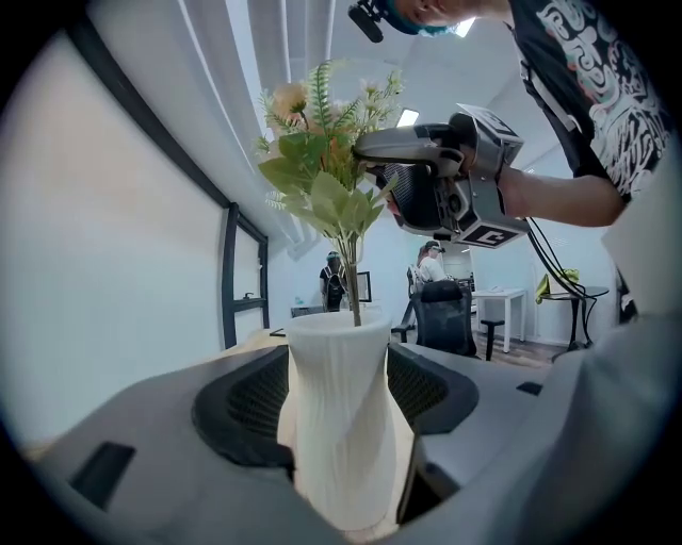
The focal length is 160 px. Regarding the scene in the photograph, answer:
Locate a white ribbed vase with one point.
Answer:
(339, 427)

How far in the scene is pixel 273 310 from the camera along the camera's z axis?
2091 mm

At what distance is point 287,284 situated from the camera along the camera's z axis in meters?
2.19

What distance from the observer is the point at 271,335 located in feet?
2.95

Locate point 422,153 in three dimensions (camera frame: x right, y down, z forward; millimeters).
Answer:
(78, -110, 121)

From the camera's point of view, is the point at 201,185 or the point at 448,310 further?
the point at 448,310

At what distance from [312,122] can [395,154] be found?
0.08 meters

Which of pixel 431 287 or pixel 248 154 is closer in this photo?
pixel 248 154

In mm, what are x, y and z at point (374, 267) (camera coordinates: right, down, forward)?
(746, -55, 3390)

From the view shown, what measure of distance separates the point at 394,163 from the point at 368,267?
326.6cm

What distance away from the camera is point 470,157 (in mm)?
107

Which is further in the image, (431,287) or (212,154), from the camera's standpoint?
(431,287)

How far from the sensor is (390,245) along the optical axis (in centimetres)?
350.6

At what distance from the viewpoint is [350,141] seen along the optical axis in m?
0.13

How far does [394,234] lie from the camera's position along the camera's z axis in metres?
3.56

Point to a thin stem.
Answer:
[352, 293]

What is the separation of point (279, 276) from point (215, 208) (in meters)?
1.25

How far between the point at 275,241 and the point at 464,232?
234.9 cm

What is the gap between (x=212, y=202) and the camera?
3.356ft
